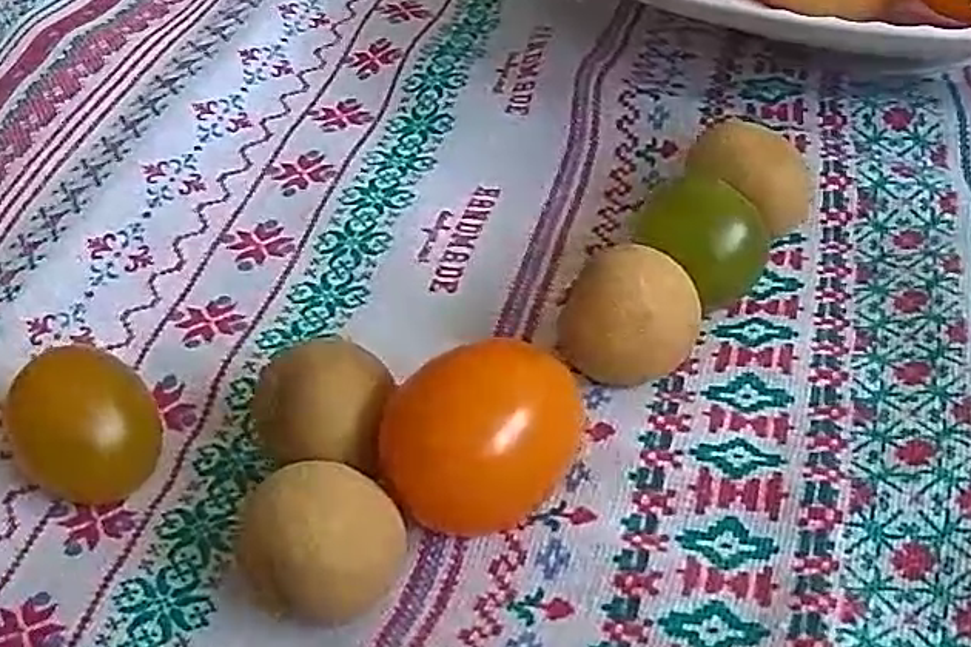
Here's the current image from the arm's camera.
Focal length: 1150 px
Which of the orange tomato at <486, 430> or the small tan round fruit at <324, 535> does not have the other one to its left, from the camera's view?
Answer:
The small tan round fruit.
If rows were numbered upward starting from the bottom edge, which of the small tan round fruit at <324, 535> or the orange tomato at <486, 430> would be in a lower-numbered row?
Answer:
The small tan round fruit.
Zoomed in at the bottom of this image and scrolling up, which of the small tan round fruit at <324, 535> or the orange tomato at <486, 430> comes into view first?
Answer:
The small tan round fruit.
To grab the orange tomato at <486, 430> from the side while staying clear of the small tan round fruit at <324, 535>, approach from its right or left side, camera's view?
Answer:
Right.
